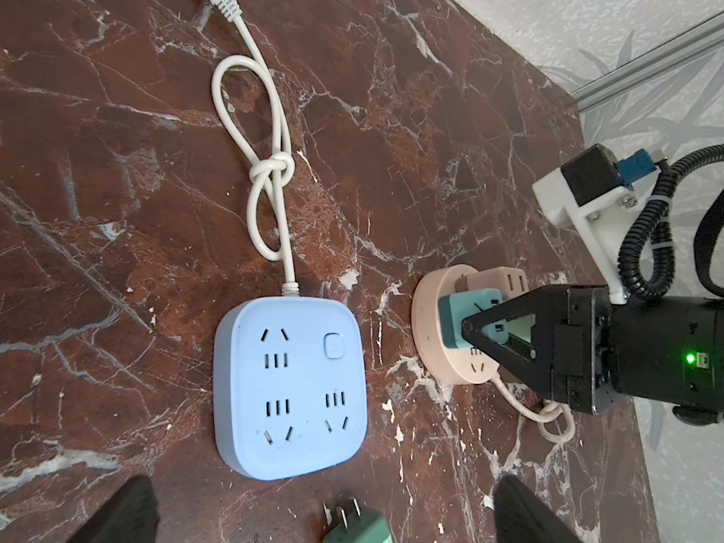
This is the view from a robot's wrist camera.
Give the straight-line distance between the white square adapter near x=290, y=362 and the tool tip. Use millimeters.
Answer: That's about 157 mm.
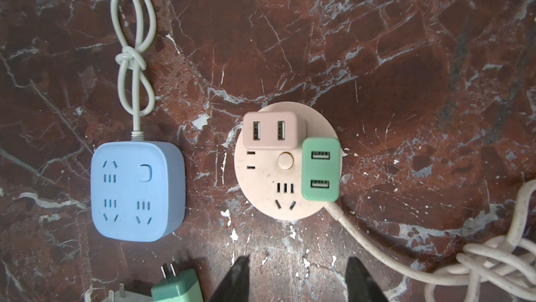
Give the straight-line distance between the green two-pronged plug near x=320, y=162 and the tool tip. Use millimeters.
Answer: That's about 66 mm.
